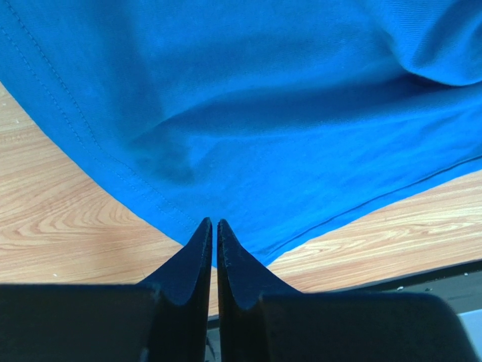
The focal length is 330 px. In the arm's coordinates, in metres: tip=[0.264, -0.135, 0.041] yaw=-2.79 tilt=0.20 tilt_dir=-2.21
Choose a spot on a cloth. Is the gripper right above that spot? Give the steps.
Cloth: at (272, 114)
Going straight down, the gripper lands at: (204, 175)
Offset right in the image ≈ 0.031 m
Offset up in the image ≈ 0.036 m
Image right, in the arm's axes = (cos(yaw), sin(yaw)) = (cos(-2.79), sin(-2.79)) = (-0.939, -0.344)
Image up, in the arm's axes = (-sin(yaw), cos(yaw)) = (0.344, -0.939)
Move = offset right · image right + offset up · image up = 0.031 · (-0.939, -0.344) + 0.036 · (0.344, -0.939) = (-0.017, -0.044) m
Target = tip + move = (0.264, -0.135) + (-0.017, -0.044) = (0.247, -0.179) m
Length of the move = √((-0.017)² + (-0.044)²) = 0.047 m
Lined up (within 0.02 m)? 0.047 ≥ 0.02, so no
